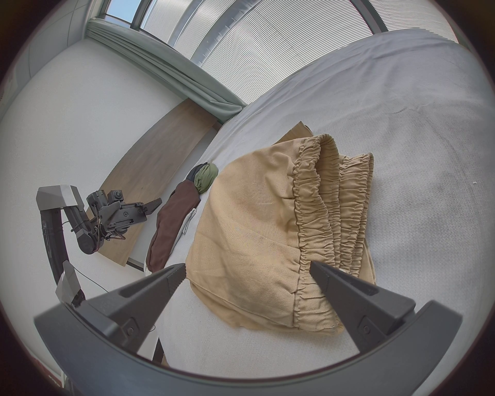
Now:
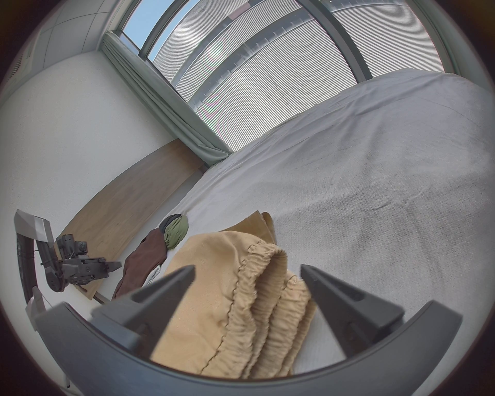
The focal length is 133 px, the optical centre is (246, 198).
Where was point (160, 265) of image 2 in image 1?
[195, 207]
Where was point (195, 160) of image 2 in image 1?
[208, 118]
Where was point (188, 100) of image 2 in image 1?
[190, 60]
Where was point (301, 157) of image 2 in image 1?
[327, 90]
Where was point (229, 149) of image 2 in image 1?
[243, 102]
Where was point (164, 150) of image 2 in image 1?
[175, 112]
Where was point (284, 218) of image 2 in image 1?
[323, 129]
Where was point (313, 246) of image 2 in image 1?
[353, 139]
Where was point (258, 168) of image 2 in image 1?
[283, 106]
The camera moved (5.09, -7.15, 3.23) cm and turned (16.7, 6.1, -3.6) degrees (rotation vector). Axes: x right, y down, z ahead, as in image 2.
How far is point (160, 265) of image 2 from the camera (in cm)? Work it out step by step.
Same point in image 1: (195, 207)
Lens distortion: too large to triangulate
Depth ≈ 34.6 cm
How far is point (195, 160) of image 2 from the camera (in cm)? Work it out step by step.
Same point in image 1: (208, 118)
Lens distortion: too large to triangulate
Depth ≈ 129.6 cm
